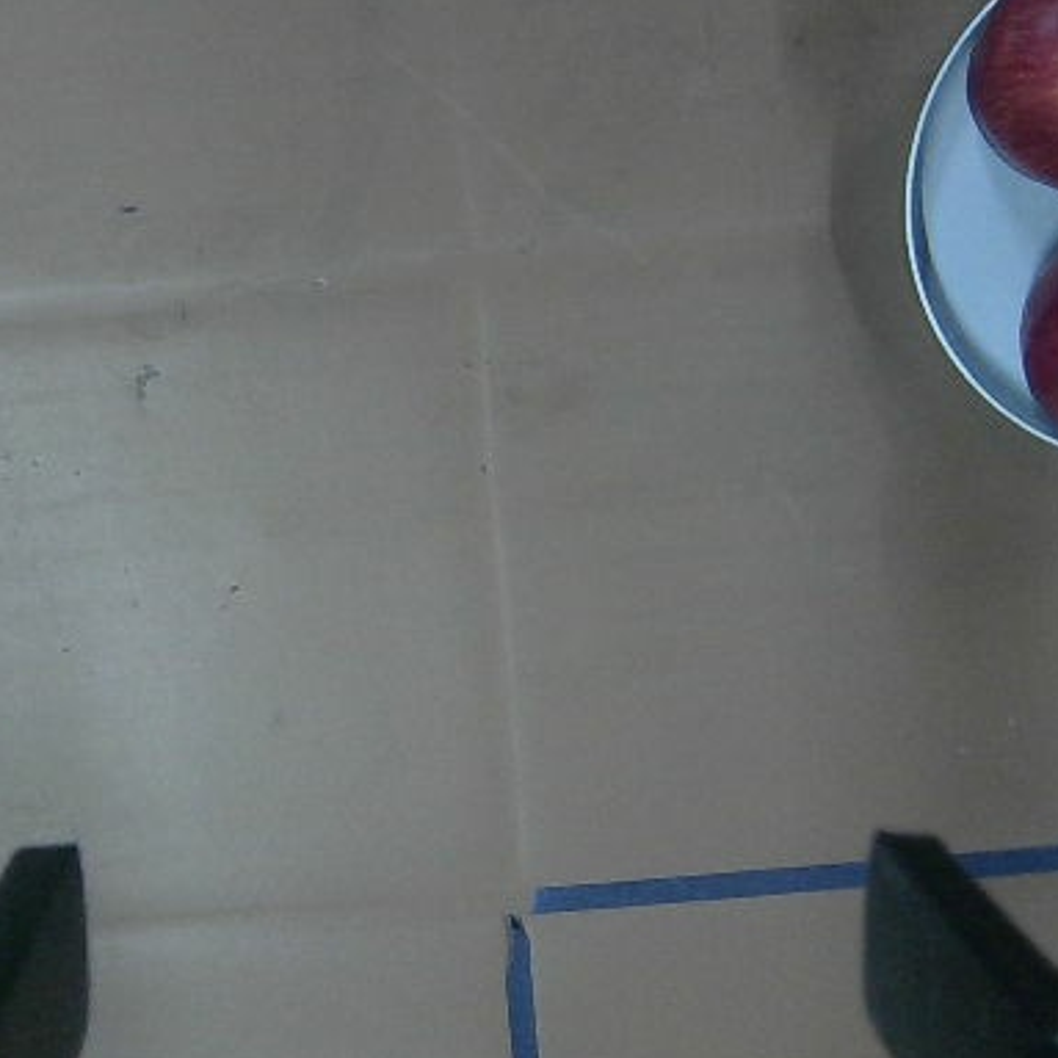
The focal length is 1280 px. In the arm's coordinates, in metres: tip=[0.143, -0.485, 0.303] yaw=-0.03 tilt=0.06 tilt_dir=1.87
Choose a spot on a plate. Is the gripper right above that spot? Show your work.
Plate: at (984, 227)
Going straight down, the gripper lands at: (432, 536)
Gap right in the picture: about 0.191 m
Gap up in the picture: about 0.105 m
Picture right, in the arm's axes = (cos(yaw), sin(yaw)) = (cos(-0.03), sin(-0.03)) = (1.000, -0.030)
Picture up, in the arm's axes = (-sin(yaw), cos(yaw)) = (0.030, 1.000)
Move = gap right * picture right + gap up * picture up = 0.191 * (1.000, -0.030) + 0.105 * (0.030, 1.000) = (0.194, 0.099) m
Target = tip + move = (0.143, -0.485) + (0.194, 0.099) = (0.337, -0.386) m
Length of the move = sqrt(0.194^2 + 0.099^2) = 0.218 m
Lined up (within 0.02 m)? 0.218 >= 0.02, so no
